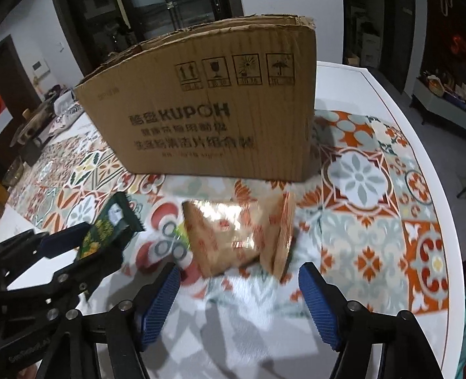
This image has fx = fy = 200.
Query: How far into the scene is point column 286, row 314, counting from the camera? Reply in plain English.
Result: Point column 286, row 314 sits 0.129 m from the camera.
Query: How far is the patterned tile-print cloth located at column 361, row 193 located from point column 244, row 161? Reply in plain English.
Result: The actual distance between the patterned tile-print cloth located at column 361, row 193 and point column 244, row 161 is close to 0.127 m.
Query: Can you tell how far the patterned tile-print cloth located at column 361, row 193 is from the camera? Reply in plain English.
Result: The range from the camera to the patterned tile-print cloth located at column 361, row 193 is 0.180 m.
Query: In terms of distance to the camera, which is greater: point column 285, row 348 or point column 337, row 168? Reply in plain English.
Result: As for point column 285, row 348 and point column 337, row 168, the farther away is point column 337, row 168.
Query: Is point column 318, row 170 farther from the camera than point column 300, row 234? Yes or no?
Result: Yes.
